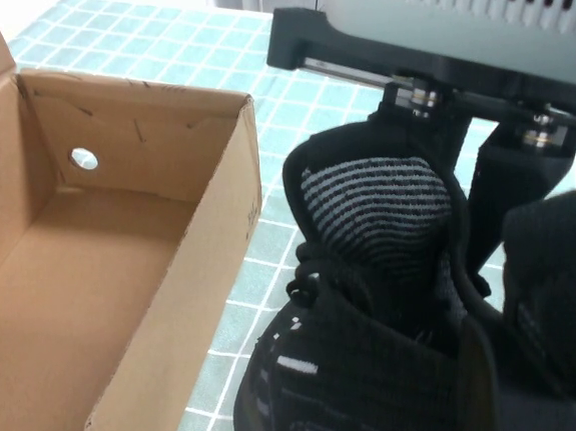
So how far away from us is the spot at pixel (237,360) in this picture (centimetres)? 44.6 cm
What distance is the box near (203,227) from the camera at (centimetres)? 39.5 cm
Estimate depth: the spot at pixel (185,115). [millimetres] 496 mm
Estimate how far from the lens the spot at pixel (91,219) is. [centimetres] 55.6 cm
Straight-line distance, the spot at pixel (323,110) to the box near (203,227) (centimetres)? 31.1 cm
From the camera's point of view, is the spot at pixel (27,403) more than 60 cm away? no
